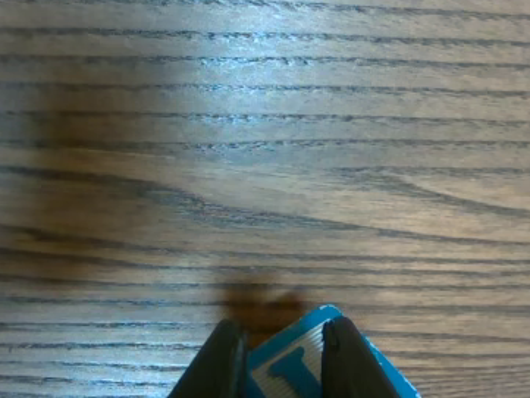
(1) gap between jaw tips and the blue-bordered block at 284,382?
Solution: 0.7 centimeters.
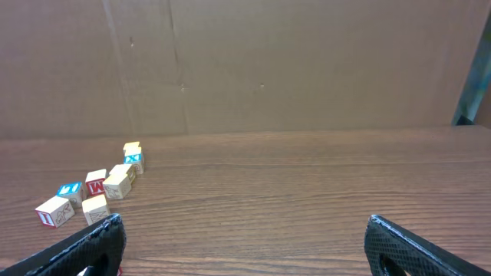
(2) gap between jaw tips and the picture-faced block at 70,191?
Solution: 40.3 centimeters.
